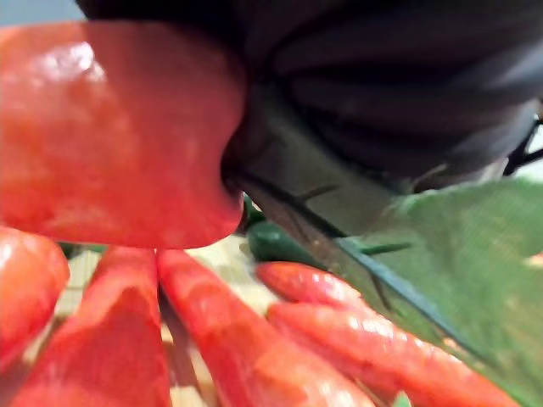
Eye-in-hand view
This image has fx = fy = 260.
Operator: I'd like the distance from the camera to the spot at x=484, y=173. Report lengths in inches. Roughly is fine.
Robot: 3 in.
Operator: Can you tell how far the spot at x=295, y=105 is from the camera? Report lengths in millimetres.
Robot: 71 mm.
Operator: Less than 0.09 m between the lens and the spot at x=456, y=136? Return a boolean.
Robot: True
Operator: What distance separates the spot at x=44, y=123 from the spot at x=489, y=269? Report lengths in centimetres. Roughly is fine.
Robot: 13 cm.
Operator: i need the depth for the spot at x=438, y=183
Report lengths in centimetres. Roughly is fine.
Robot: 7 cm.
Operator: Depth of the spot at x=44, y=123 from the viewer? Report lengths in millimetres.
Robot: 72 mm.
